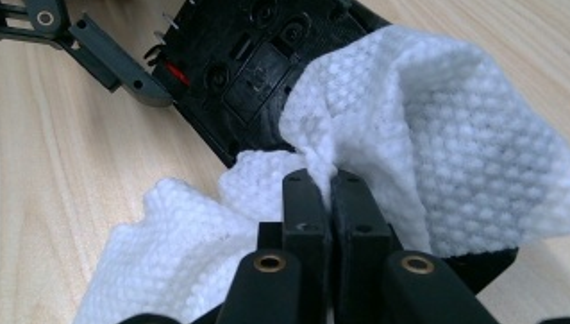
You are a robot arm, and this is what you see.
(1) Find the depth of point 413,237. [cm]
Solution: 8.8 cm
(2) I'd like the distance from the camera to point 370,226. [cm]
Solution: 7.1 cm
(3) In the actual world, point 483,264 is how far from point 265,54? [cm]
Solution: 9.1 cm
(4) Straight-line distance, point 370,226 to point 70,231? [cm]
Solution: 12.3 cm
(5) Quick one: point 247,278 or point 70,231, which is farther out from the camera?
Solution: point 70,231
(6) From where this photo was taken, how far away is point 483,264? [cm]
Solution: 8.8 cm
